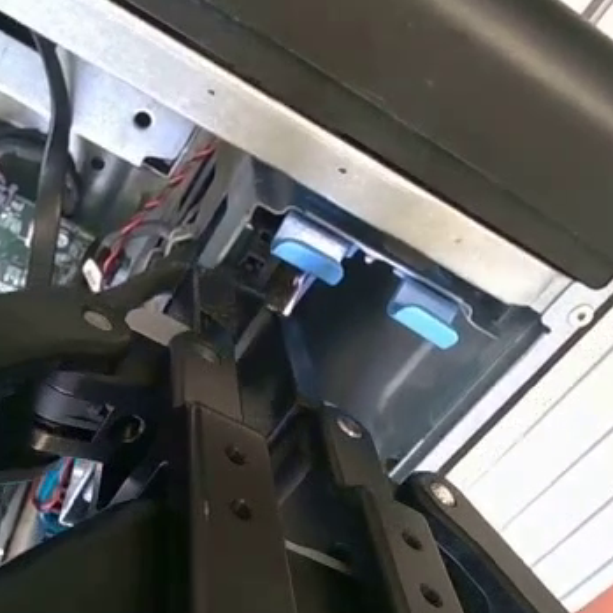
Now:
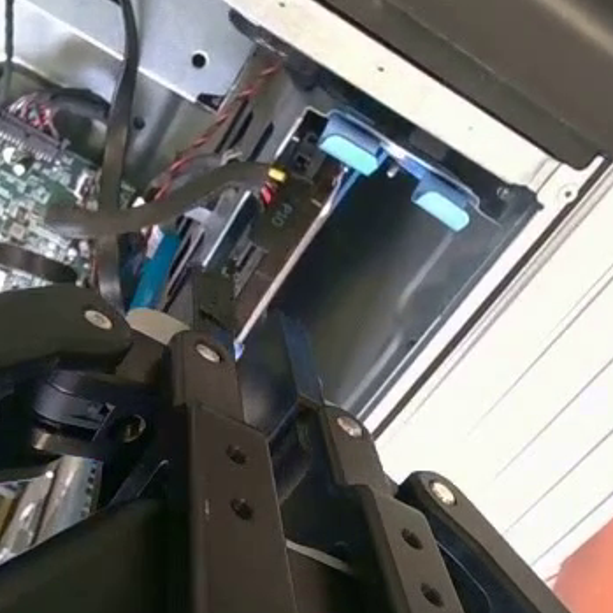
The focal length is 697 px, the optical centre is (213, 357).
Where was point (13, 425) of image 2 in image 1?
on the gripper
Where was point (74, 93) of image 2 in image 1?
[21, 135]
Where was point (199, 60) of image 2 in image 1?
[143, 119]
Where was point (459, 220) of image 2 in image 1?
[446, 338]
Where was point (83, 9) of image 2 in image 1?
[2, 59]
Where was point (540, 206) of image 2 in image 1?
[546, 328]
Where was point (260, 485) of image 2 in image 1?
on the gripper
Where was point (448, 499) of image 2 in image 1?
on the gripper
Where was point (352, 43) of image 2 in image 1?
[304, 139]
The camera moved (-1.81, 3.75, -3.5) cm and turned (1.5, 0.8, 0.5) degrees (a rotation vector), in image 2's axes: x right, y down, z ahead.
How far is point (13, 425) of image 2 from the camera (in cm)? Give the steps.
Match in image 1: it moves with the camera, so can't triangulate
Depth ≈ 10.3 cm
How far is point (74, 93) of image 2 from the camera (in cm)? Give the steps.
Match in image 1: (21, 135)
Lens distortion: small
Corrected for the turn = (21, 135) rotated by (-1.5, -0.8, -0.5) degrees = (10, 156)
Disparity in x = 10 − 74 = -64 px
Pixels from centre = 10 − 213 = -203 px
Depth = (focal length × move right − pixels from centre × move ahead) / disparity = (697 × (-1.81) − (-203) × (-3.5)) / (-64) = (-1261.57 − 710.5) / (-64) = -1972.07 / (-64) = 30.8 cm
